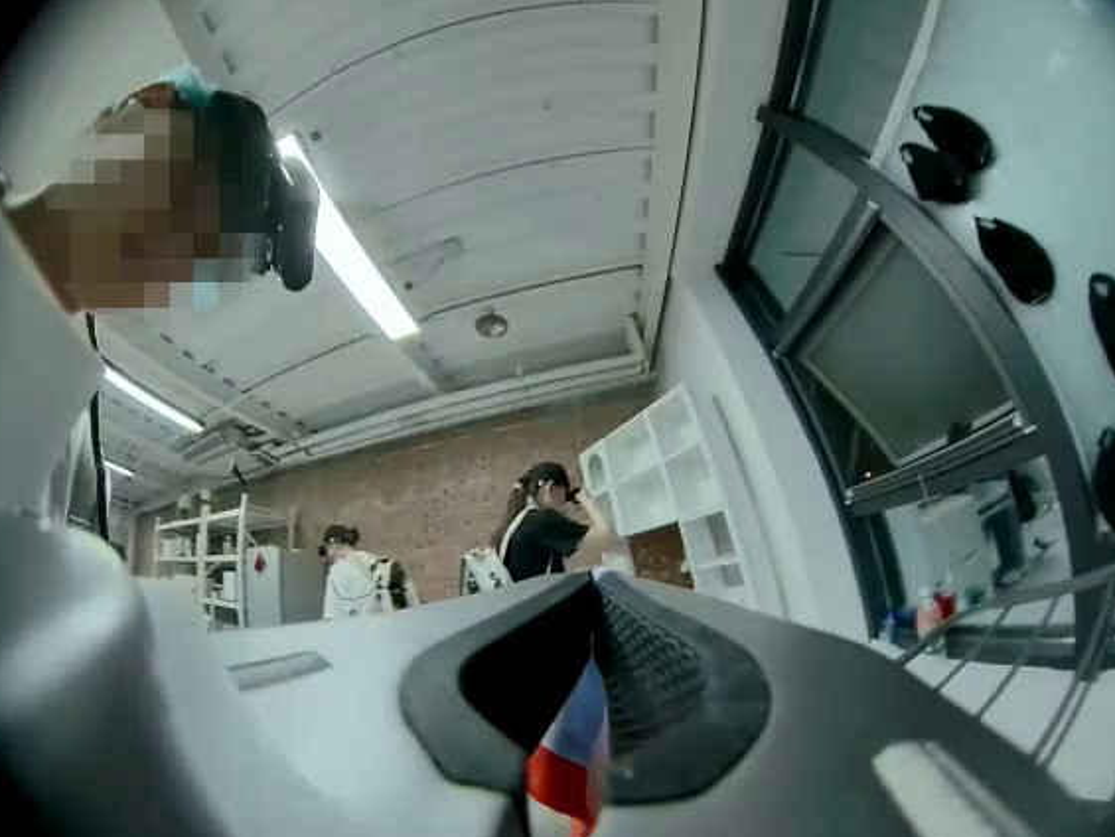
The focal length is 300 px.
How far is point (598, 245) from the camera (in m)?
1.704
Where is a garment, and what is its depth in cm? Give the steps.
Position in the image: (547, 537)
Edge pixels: (513, 531), (562, 560)
Apparent size = √((562 − 513)² + (560 − 531)²) = 57 px
Actual size ≈ 20.4 cm
Depth = focal length × actual size / apparent size = 300 × 20.4 / 57 = 107.4 cm
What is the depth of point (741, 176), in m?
1.121
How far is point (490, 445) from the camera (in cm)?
255.5
